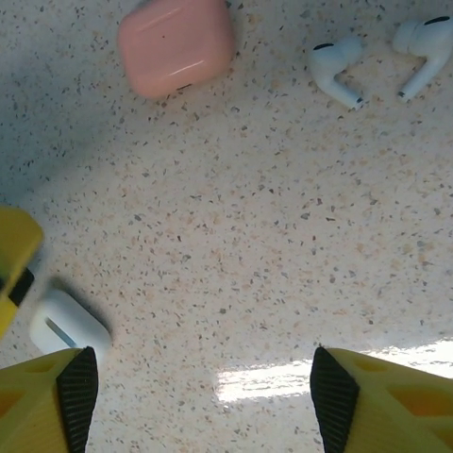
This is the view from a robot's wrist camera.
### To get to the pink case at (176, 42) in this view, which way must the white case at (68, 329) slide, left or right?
right

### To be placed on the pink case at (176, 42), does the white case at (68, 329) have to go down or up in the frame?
up

